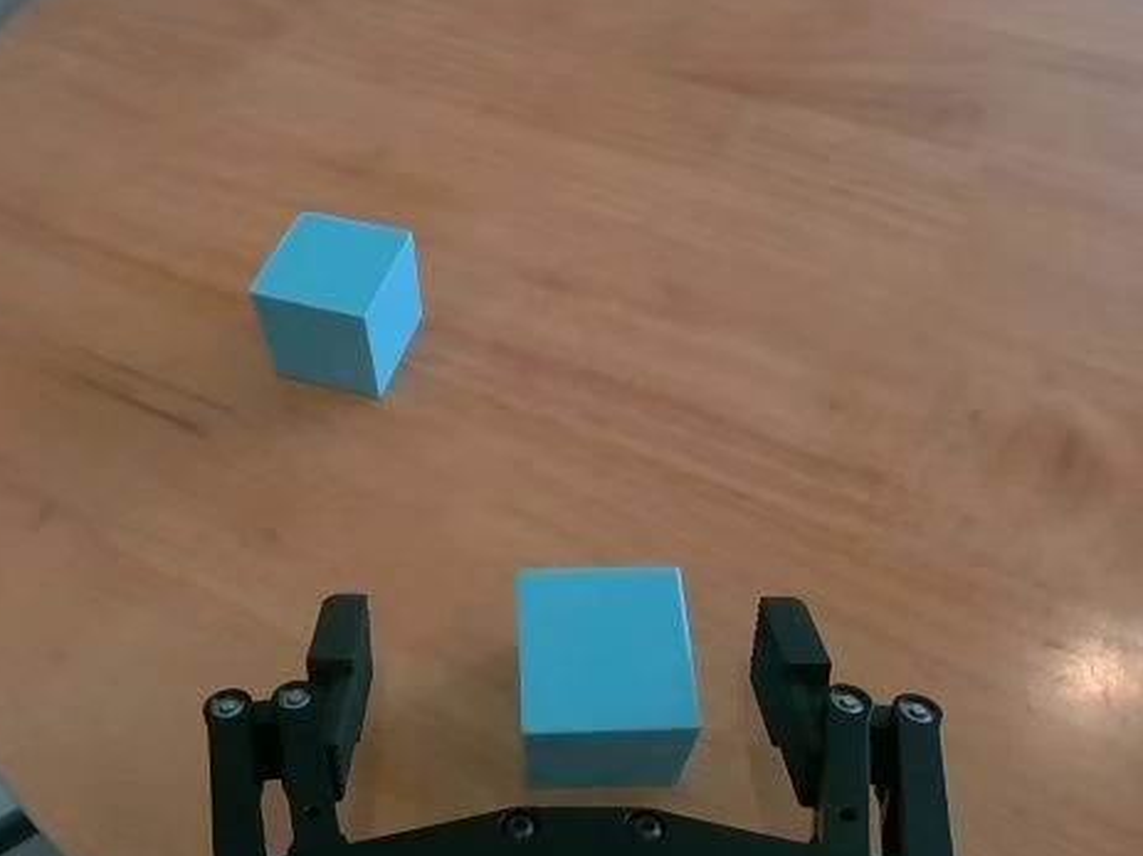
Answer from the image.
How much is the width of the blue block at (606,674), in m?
approx. 0.029 m
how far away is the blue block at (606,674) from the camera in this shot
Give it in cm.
approx. 16.1 cm
